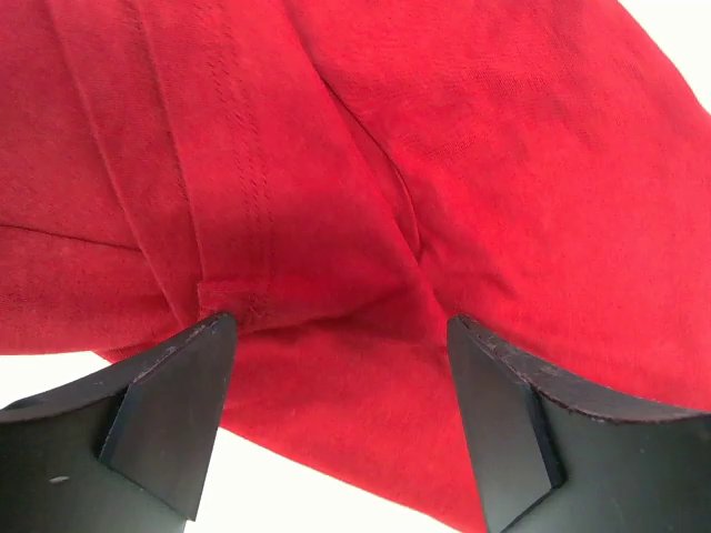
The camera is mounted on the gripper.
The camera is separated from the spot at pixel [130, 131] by 140 millimeters.
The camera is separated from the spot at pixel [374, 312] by 168 millimeters.
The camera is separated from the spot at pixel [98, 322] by 144 millimeters.
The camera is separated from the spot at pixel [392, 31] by 149 millimeters.
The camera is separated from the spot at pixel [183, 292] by 147 millimeters.
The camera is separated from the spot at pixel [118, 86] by 137 millimeters.
